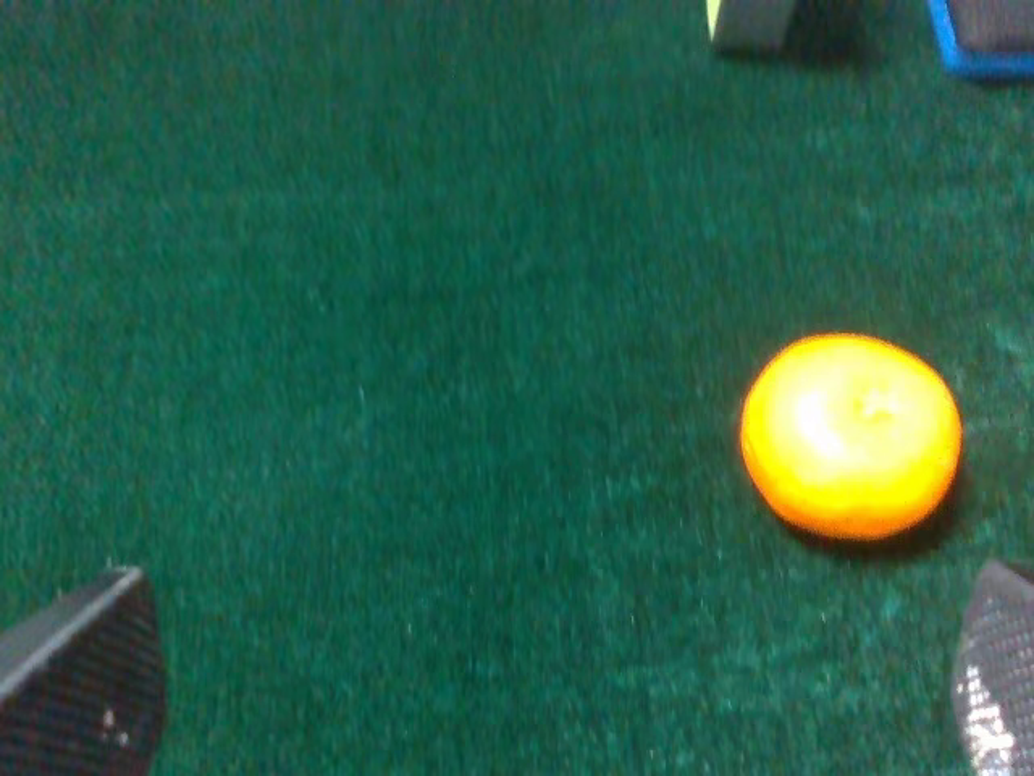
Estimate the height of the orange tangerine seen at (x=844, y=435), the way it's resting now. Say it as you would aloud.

Six centimetres

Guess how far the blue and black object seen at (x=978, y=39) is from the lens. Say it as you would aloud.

Forty-five centimetres

